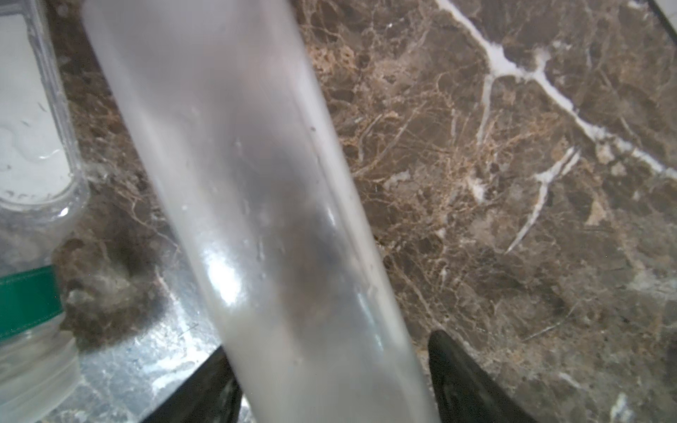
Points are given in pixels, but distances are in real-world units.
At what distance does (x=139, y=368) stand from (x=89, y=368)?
22 millimetres

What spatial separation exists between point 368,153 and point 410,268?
0.207ft

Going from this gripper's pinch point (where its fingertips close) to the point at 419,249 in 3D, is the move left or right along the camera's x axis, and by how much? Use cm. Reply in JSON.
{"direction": "right", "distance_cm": 4.6}

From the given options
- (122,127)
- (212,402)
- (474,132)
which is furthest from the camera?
(474,132)

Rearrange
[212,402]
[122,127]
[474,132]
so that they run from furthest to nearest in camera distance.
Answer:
[474,132] → [122,127] → [212,402]

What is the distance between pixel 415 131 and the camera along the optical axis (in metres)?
0.128

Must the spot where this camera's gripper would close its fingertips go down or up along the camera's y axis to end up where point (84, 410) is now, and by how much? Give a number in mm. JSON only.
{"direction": "down", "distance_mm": 40}

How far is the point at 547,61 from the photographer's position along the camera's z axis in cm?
13.5

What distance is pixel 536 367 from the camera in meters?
0.143

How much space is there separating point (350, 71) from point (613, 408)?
0.829 ft

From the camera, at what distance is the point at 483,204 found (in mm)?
134

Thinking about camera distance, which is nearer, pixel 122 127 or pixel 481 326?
pixel 122 127

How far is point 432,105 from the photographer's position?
128mm

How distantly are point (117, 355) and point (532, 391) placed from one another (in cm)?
23.0

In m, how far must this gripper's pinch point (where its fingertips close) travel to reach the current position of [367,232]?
0.052

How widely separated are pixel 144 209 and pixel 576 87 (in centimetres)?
24.3

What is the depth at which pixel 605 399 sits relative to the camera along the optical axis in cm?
15.0

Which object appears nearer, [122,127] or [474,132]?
[122,127]

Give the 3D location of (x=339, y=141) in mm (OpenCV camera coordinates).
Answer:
(0, -33, 122)

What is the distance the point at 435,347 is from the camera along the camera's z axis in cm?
8.9

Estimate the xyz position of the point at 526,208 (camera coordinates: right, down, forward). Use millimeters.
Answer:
(110, -1, 138)

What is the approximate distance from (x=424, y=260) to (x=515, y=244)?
56 mm

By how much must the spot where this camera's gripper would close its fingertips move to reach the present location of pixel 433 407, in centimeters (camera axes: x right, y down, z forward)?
(4.4, 3.3, 1.2)

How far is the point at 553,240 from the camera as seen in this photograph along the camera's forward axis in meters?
0.141

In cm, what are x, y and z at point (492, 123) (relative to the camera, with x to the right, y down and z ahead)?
(8.7, -4.5, 13.3)

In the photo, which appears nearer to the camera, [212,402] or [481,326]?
[212,402]

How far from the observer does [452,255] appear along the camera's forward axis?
0.437 feet
